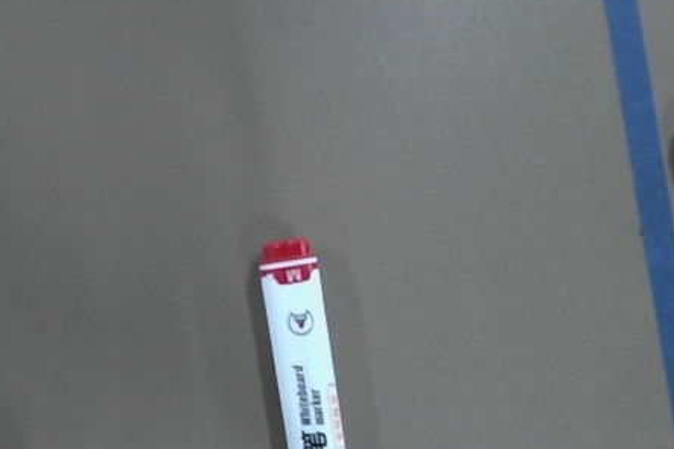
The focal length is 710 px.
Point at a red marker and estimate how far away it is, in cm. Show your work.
Pixel: (289, 265)
Edges: (288, 444), (343, 436)
Apparent size = sqrt((343 - 288)^2 + (444 - 436)^2) = 56 px
True size ≈ 1.4 cm
Depth = focal length * true size / apparent size = 710 * 1.4 / 56 = 17.7 cm
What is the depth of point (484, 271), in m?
0.20
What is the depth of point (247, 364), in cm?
19.5
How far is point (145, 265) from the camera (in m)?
0.19
